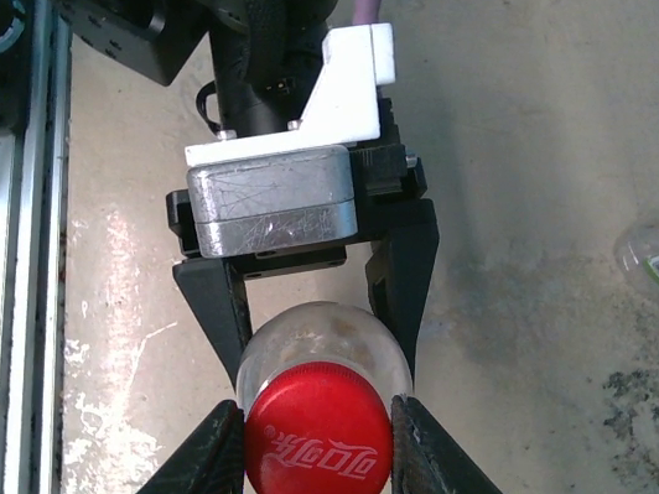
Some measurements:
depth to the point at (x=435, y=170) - 15 inches
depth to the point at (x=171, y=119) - 15 inches
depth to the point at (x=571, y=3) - 17 inches
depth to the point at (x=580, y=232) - 15 inches
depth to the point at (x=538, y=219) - 15 inches
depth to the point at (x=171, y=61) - 9 inches
